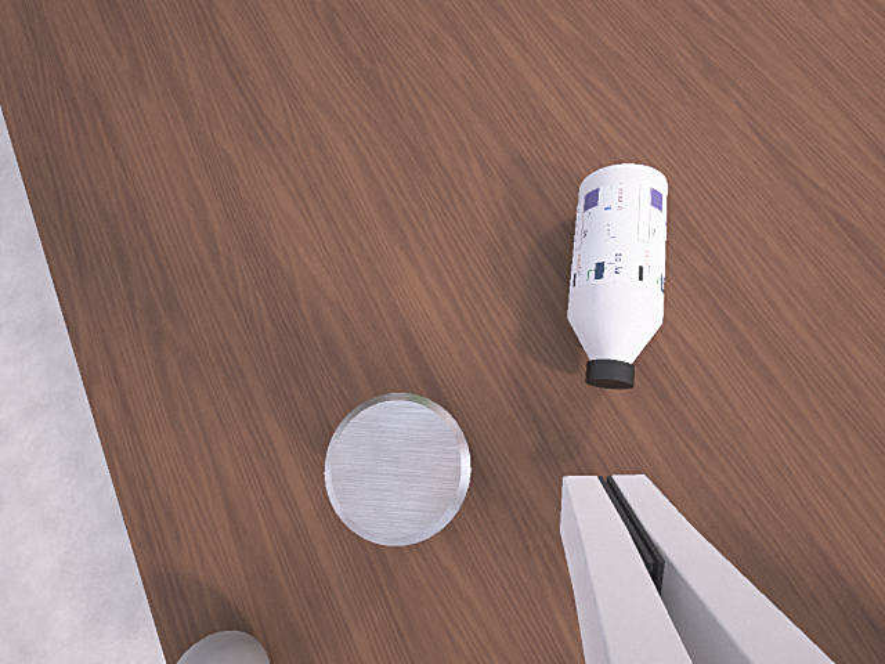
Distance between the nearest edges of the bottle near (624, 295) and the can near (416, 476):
89 millimeters
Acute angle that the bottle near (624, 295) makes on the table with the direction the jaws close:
80 deg
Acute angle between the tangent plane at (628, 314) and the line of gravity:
59 deg
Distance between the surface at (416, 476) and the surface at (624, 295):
172 millimeters
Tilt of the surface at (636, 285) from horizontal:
9 deg
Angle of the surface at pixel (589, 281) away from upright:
42 deg
